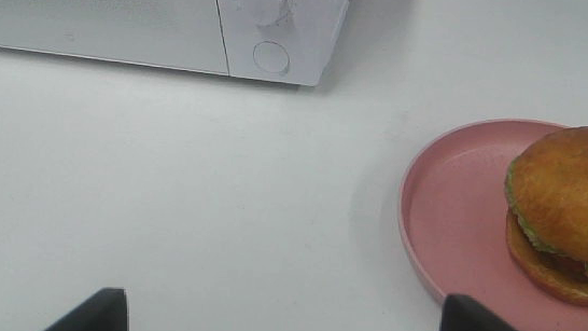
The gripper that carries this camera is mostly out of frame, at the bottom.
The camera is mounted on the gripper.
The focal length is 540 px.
the burger at (572, 216) sideways distance from gripper:
17 centimetres to the right.
the burger at (572, 216) depth (from camera):
32 centimetres.
the pink plate at (449, 220) lateral offset from the gripper axis:
13 centimetres to the right.
fingers to the pink plate at (449, 220) forward along the gripper's axis:
28 centimetres.
